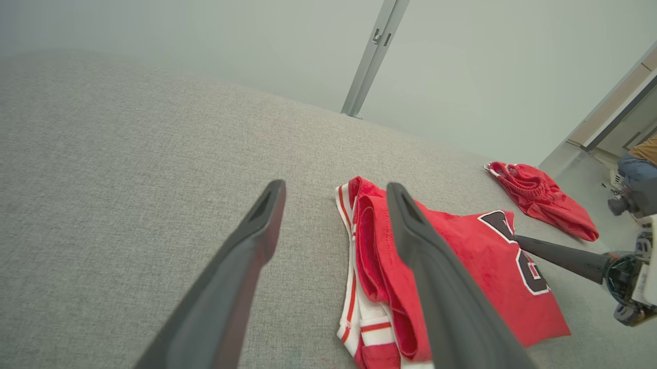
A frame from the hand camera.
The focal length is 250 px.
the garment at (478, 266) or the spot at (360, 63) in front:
The garment at (478, 266)
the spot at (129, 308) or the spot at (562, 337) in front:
The spot at (129, 308)
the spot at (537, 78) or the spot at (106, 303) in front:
The spot at (106, 303)
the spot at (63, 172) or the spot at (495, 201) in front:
The spot at (63, 172)
